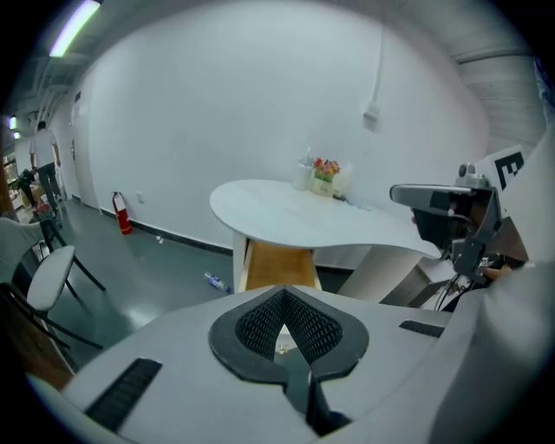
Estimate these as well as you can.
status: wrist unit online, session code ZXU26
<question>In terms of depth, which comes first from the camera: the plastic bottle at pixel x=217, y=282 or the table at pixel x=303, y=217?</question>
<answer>The table</answer>
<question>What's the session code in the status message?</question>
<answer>The session code is ZXU26.</answer>
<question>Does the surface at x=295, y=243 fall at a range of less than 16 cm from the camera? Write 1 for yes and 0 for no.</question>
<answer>0</answer>
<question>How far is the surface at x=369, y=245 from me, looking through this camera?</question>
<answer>36.4 cm</answer>
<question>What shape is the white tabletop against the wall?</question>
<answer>Curved, with a rounded end</answer>
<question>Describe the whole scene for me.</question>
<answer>This is a wide fisheye view of an indoor room with white walls and a dark grey-green floor. A curved white table stands against the wall with some small colourful items on it, and there's a chair on the left and a fire extinguisher by the wall. A dark gripper is in the foreground, with some mechanical equipment on the right.</answer>
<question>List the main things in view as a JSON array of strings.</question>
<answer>["white table", "red fire extinguisher", "chair", "black gripper", "bottle on the floor", "colourful items on the table", "ceiling light", "mechanical equipment"]</answer>
